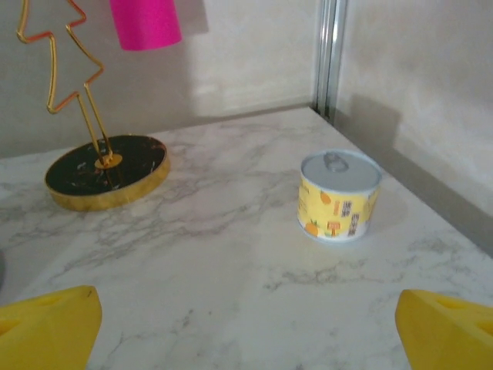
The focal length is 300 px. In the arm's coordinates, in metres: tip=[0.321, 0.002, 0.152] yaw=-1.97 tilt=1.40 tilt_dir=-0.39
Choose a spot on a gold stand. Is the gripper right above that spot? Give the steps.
Gold stand: at (108, 173)
Where the gripper would land: below the image
Offset right in the image ≈ -0.182 m
Offset up in the image ≈ 0.262 m
Image right, in the arm's axes = (cos(yaw), sin(yaw)) = (cos(-1.97), sin(-1.97)) = (-0.389, -0.921)
Image up, in the arm's axes = (-sin(yaw), cos(yaw)) = (0.921, -0.389)
Move = offset right × image right + offset up × image up = -0.182 × (-0.389, -0.921) + 0.262 × (0.921, -0.389) = (0.312, 0.066) m
Target = tip + move = (0.321, 0.002) + (0.312, 0.066) = (0.633, 0.068) m
Length of the move = √(0.312² + 0.066²) = 0.319 m
Lined up (within 0.02 m)? 0.319 ≥ 0.02, so no
